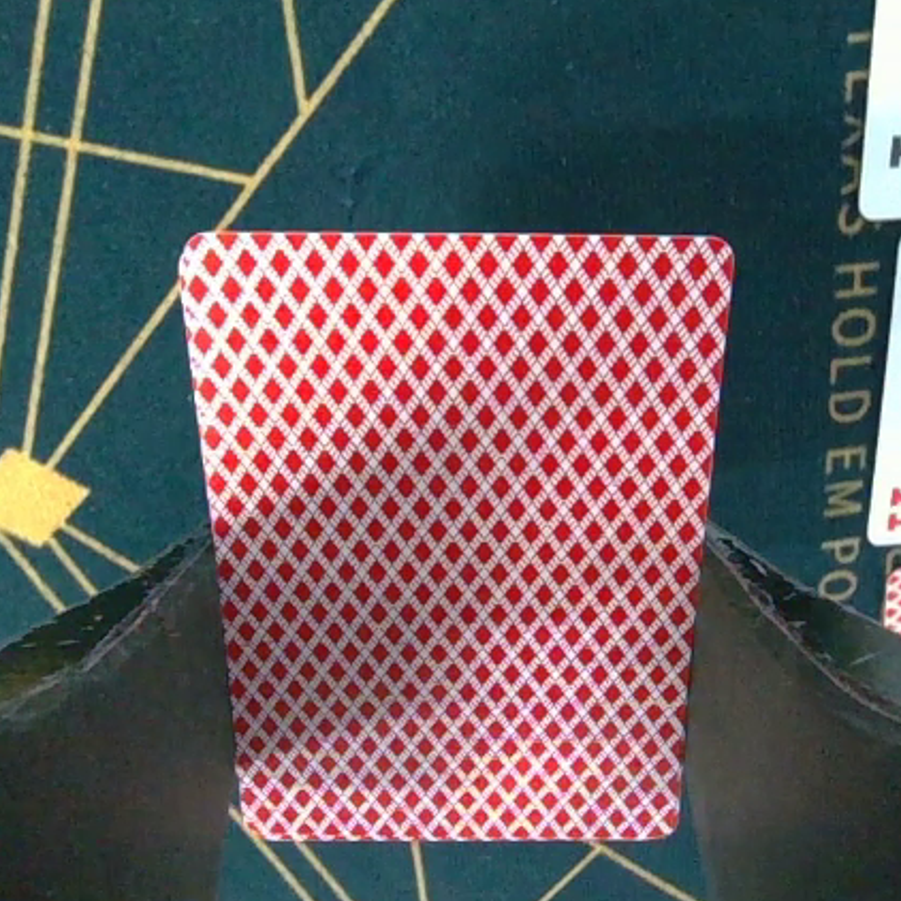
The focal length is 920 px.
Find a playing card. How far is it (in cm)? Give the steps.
Location: (457, 385)
Edge pixels: (216, 535), (701, 535)
Size in the image = 701 - 216 = 485 px
Real size ≈ 6.1 cm
Distance from the camera = focal length * real size / size in the image = 920 * 6.1 / 485 = 11.6 cm
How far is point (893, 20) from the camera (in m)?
0.146
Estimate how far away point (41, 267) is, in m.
0.151
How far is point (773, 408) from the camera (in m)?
0.169
